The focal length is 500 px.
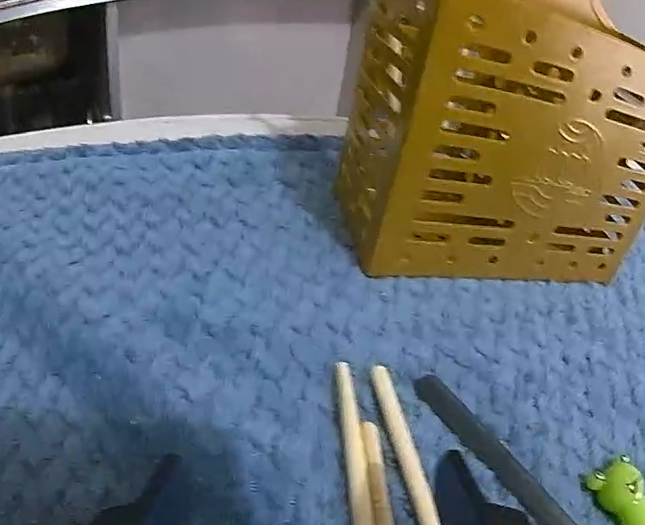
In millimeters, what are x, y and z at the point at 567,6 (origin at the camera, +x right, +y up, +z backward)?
(130, 143, -221)

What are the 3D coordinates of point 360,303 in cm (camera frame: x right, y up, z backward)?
(1.6, -1.7, -20.6)

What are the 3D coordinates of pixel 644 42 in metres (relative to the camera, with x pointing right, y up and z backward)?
(1.030, 0.755, -1.263)

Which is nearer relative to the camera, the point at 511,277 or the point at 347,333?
the point at 347,333

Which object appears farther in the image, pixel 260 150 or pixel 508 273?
pixel 260 150

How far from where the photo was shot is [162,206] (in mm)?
236

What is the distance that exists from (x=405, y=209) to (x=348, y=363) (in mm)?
67

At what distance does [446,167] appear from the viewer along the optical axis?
7.49 inches

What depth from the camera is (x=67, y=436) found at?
0.138 meters

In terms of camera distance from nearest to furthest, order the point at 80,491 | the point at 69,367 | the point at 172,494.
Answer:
the point at 172,494, the point at 80,491, the point at 69,367

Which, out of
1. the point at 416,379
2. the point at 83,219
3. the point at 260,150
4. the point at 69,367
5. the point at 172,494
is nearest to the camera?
the point at 172,494

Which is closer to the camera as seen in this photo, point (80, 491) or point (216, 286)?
point (80, 491)

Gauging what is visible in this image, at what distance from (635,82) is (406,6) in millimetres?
101

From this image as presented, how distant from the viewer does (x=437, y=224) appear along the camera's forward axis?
20.9 centimetres

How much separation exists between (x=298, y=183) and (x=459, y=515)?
8.17 inches

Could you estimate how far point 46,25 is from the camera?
789mm

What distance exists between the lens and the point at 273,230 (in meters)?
0.236

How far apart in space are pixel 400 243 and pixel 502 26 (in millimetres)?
100

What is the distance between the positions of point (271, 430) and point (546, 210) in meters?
0.154

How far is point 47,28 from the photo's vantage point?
79.5 centimetres

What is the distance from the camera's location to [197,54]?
96.3cm

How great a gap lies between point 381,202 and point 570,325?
0.360 feet

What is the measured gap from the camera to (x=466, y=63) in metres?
0.162
